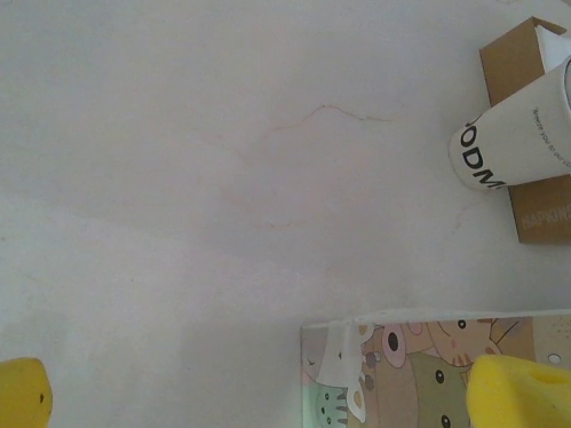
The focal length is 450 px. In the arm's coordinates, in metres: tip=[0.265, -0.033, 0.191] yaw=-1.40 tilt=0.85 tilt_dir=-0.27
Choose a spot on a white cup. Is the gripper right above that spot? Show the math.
White cup: pixel (526, 139)
Where the gripper would land: (117, 363)
Offset right in the picture ≈ 0.272 m
Offset up in the picture ≈ 0.154 m
Picture right, in the arm's axes = (cos(yaw), sin(yaw)) = (cos(-1.40), sin(-1.40)) = (0.170, -0.985)
Picture up, in the arm's axes = (-sin(yaw), cos(yaw)) = (0.985, 0.170)
Move = offset right · picture right + offset up · picture up = 0.272 · (0.170, -0.985) + 0.154 · (0.985, 0.170) = (0.198, -0.242) m
Target = tip + move = (0.265, -0.033) + (0.198, -0.242) = (0.463, -0.275) m
Length of the move = √(0.198² + (-0.242)²) = 0.313 m
Lined up (within 0.02 m)? 0.313 ≥ 0.02, so no
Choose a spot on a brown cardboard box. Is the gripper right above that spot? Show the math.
Brown cardboard box: pixel (546, 209)
Where the gripper would land: (117, 363)
Offset right in the picture ≈ 0.352 m
Offset up in the picture ≈ 0.121 m
Picture right, in the arm's axes = (cos(yaw), sin(yaw)) = (cos(-1.40), sin(-1.40)) = (0.170, -0.985)
Picture up, in the arm's axes = (-sin(yaw), cos(yaw)) = (0.985, 0.170)
Move = offset right · picture right + offset up · picture up = 0.352 · (0.170, -0.985) + 0.121 · (0.985, 0.170) = (0.179, -0.326) m
Target = tip + move = (0.265, -0.033) + (0.179, -0.326) = (0.444, -0.359) m
Length of the move = √(0.179² + (-0.326)²) = 0.372 m
Lined up (within 0.02 m)? 0.372 ≥ 0.02, so no
